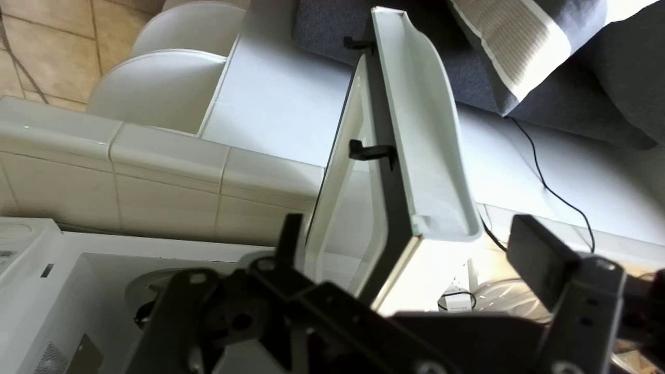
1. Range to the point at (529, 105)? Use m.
Close to 0.780 m.
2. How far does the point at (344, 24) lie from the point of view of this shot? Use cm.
It's about 71.1 cm away.
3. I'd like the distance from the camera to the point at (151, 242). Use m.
About 0.638 m from the camera.
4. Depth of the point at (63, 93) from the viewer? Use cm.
Depth: 155.5 cm.
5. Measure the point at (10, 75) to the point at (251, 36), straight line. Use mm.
Around 1259 mm.
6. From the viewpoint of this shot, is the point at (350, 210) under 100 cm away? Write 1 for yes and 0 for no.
1
